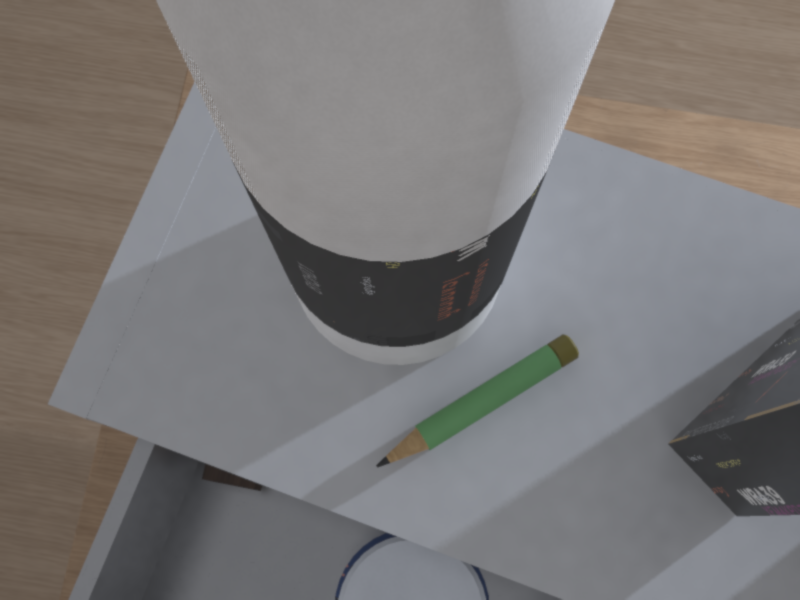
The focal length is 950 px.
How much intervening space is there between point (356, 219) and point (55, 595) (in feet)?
5.796

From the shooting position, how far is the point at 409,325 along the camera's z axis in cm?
31.0

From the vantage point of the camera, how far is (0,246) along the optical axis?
6.271 feet

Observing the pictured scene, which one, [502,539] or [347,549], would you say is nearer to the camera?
[502,539]

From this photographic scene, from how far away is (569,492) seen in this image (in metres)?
0.373

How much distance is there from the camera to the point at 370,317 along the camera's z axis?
0.300 metres

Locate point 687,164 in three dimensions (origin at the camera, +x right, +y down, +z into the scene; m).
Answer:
(0.308, -0.145, 1.014)

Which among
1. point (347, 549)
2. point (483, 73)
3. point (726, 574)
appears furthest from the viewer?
point (347, 549)

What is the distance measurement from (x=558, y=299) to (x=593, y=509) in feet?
0.280

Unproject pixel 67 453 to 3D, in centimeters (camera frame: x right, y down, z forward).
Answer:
(-63.7, 29.4, 181.5)

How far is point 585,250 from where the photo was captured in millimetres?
396

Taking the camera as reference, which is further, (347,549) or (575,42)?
(347,549)

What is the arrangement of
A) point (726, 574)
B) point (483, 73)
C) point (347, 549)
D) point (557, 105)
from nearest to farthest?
1. point (483, 73)
2. point (557, 105)
3. point (726, 574)
4. point (347, 549)

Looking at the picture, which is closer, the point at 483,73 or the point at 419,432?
the point at 483,73

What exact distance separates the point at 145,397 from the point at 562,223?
0.610ft

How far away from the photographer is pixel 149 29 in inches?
79.57

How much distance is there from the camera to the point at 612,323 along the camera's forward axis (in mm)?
388

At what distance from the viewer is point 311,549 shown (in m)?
0.500

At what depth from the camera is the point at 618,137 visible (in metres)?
1.021

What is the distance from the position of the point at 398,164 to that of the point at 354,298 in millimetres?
111

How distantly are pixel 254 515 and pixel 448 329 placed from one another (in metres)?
0.220

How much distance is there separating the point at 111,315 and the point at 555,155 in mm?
198

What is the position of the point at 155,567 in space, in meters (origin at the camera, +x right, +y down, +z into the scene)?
(-0.129, 0.141, 0.498)
